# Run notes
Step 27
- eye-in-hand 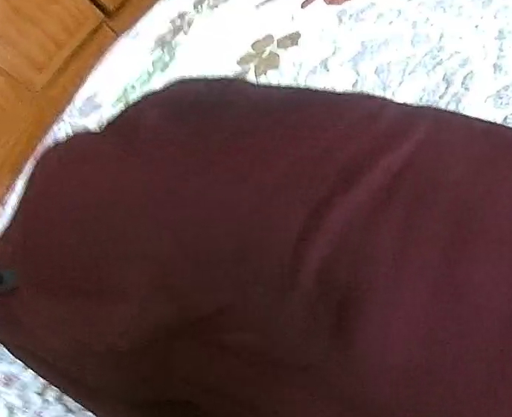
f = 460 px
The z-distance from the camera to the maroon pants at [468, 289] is 0.13 m.
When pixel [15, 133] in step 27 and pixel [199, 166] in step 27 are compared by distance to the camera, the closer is pixel [199, 166] in step 27.
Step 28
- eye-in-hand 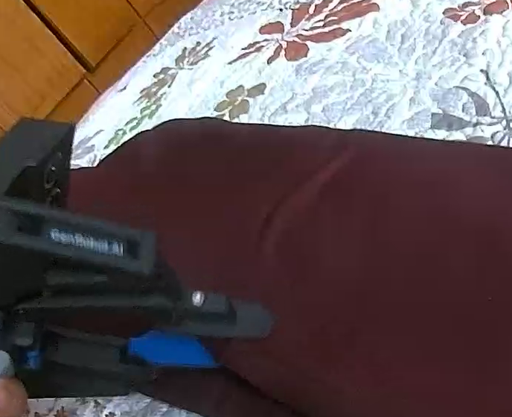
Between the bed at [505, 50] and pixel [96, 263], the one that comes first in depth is pixel [96, 263].
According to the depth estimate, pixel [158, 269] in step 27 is 0.23 m from the camera.
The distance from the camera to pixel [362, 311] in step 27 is 0.15 m.
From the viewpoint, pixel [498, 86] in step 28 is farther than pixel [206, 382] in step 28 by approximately 0.04 m.
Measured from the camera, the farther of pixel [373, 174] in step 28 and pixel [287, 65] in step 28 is pixel [287, 65] in step 28.
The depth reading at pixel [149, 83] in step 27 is 0.44 m.
